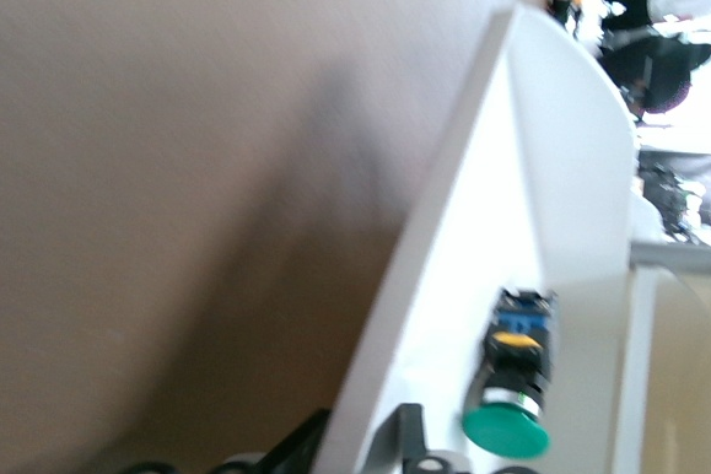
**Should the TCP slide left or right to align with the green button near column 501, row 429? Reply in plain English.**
To center on the green button near column 501, row 429, the arm must translate right.

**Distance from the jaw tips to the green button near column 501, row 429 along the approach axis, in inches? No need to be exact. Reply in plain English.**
The along-axis distance from the fingertips to the green button near column 501, row 429 works out to 2 in.

